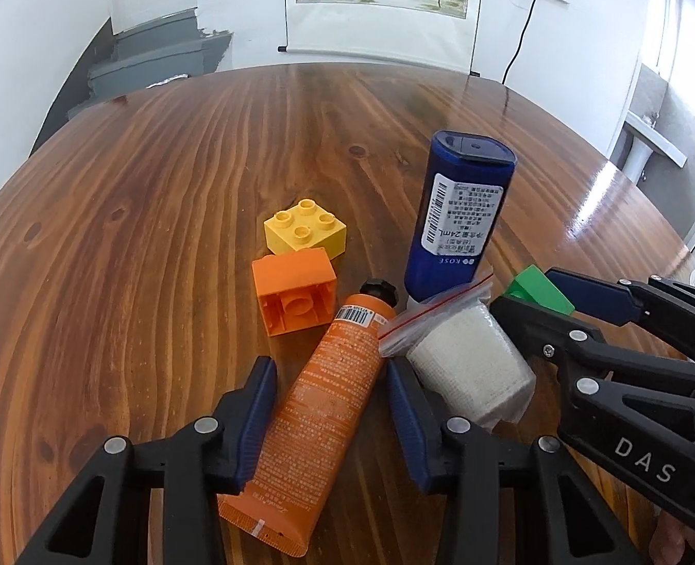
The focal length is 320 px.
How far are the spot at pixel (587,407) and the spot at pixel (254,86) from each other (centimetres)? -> 51.7 cm
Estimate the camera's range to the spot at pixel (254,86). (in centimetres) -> 40.2 cm
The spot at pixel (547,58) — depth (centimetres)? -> 74.5 cm
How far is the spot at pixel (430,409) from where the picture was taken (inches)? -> 3.4 in
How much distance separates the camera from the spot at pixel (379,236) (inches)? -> 7.3 in
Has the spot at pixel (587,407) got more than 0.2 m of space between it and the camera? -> no
